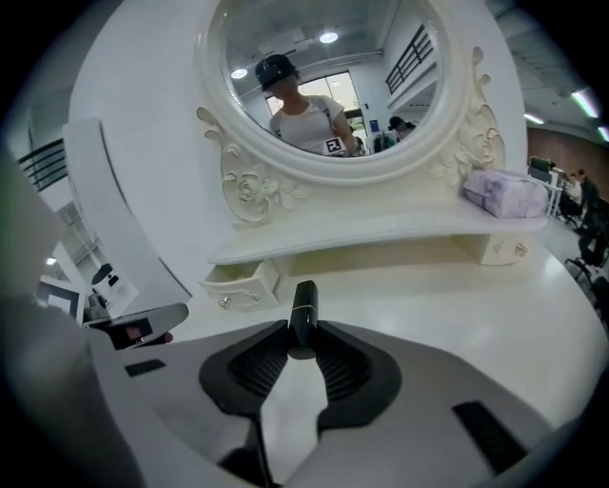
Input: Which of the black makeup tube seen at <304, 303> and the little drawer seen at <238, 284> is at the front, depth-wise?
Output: black makeup tube
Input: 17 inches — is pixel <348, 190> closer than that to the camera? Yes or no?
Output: Yes.
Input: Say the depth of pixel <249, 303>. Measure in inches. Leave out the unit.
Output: 9.1
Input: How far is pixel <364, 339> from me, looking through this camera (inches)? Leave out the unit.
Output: 2.8
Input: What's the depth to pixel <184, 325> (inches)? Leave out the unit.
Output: 10.3
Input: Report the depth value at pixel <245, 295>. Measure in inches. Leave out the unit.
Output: 8.8
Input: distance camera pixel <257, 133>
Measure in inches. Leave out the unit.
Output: 8.7
